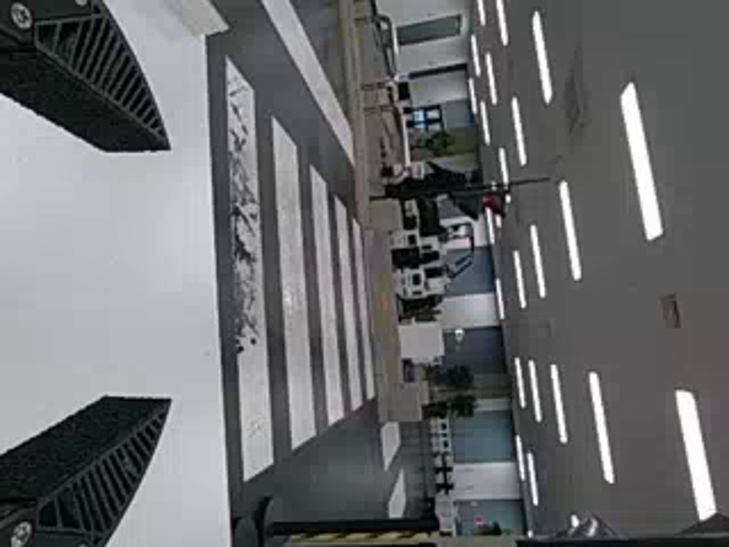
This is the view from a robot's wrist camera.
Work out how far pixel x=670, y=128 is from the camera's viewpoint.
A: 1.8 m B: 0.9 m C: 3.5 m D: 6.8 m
C
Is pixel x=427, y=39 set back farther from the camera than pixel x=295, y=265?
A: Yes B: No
A
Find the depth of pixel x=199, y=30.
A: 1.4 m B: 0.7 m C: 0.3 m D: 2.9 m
B
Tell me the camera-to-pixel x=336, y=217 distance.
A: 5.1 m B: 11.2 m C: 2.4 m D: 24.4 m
A
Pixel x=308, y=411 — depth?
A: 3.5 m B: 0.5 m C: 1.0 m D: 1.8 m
A
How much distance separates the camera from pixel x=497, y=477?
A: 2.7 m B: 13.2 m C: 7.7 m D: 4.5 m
B
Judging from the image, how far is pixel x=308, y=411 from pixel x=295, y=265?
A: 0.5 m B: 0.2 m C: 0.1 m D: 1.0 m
D
